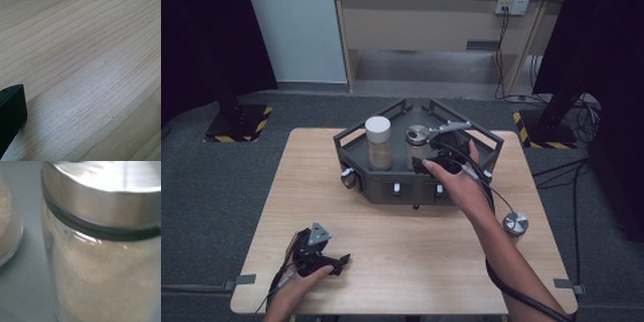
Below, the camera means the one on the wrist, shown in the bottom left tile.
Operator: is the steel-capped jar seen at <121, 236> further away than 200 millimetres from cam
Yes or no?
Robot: no
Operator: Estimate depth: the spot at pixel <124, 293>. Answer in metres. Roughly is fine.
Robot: 0.12 metres
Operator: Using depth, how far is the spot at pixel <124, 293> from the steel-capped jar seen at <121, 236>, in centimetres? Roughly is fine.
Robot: 3 centimetres
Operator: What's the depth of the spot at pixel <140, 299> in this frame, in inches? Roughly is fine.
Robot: 5 inches
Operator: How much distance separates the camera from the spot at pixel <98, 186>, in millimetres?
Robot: 84 millimetres
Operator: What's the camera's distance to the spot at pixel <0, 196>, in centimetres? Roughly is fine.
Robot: 16 centimetres
